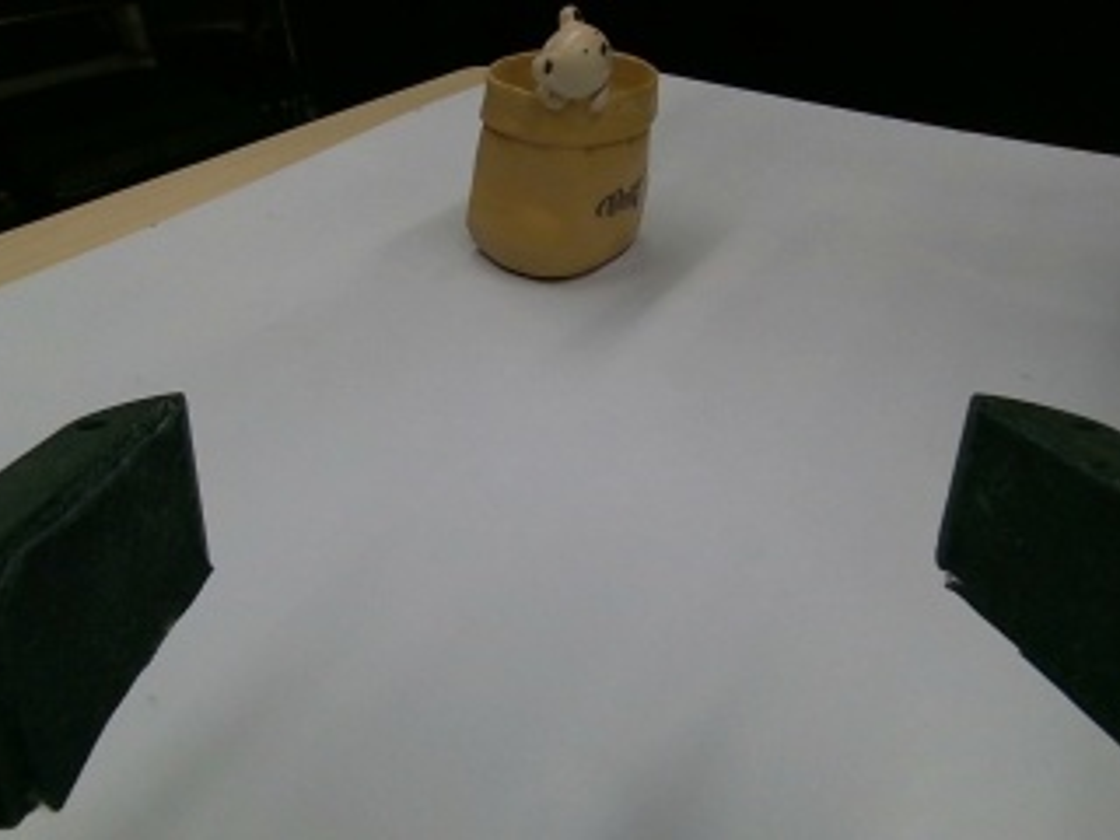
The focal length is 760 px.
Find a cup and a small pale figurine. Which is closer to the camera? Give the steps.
Cup: at (558, 166), depth ≈ 30.7 cm
Small pale figurine: at (572, 57), depth ≈ 27.4 cm
Depths: 27.4 < 30.7
Answer: small pale figurine
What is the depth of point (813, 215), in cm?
39.6
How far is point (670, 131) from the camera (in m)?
0.49
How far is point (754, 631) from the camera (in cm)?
20.0
